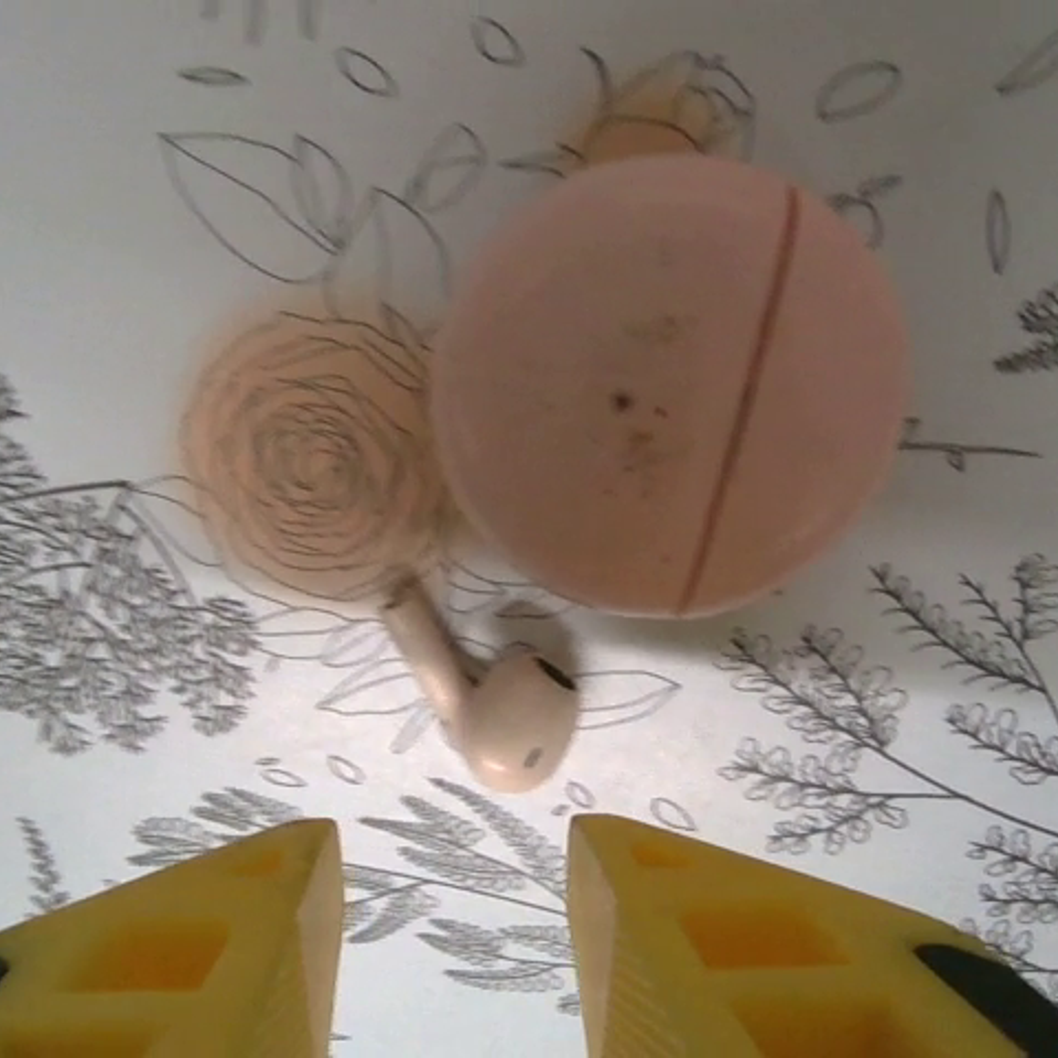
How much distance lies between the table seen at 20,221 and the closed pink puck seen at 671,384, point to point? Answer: 8.7cm
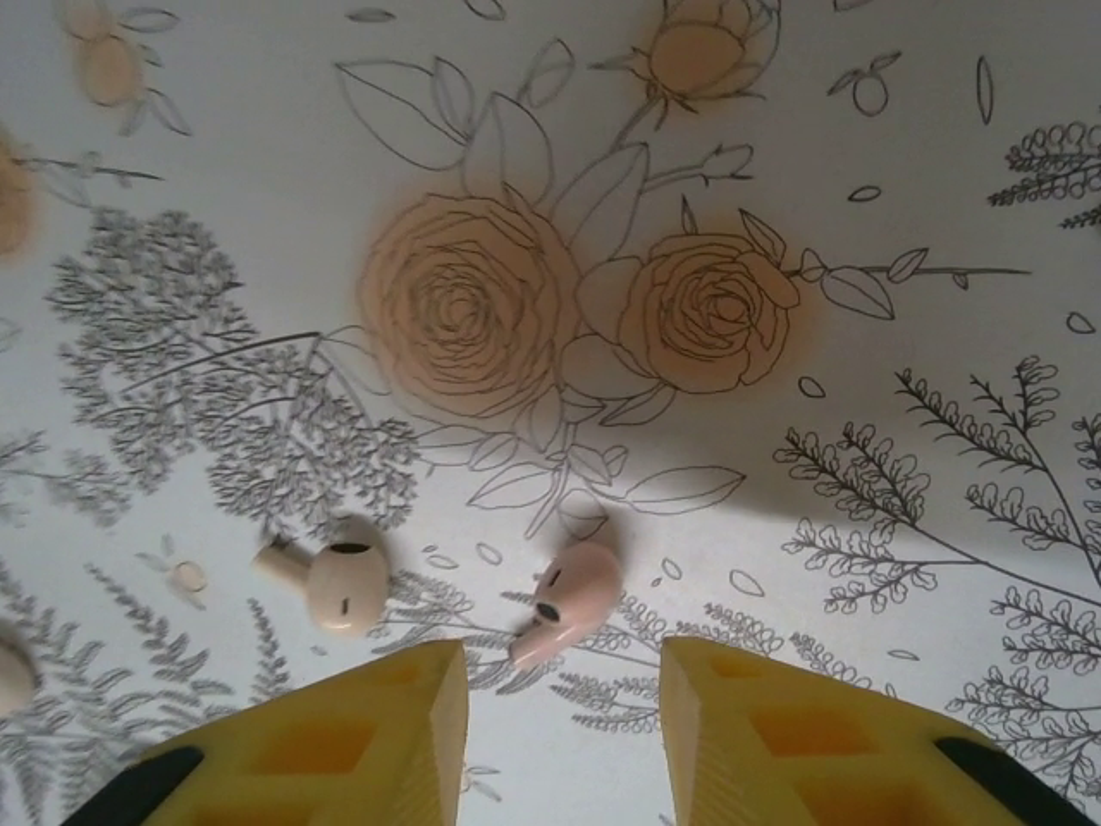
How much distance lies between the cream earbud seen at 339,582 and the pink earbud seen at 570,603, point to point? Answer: 4.4cm
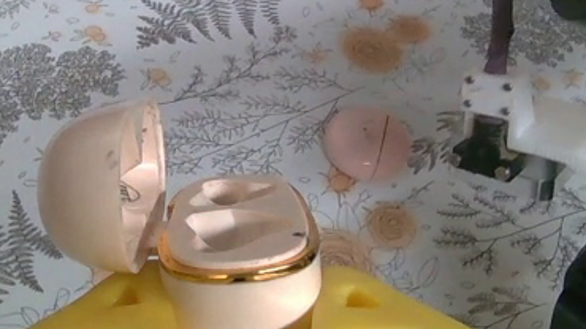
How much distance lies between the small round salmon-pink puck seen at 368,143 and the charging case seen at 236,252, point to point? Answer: 28.7cm
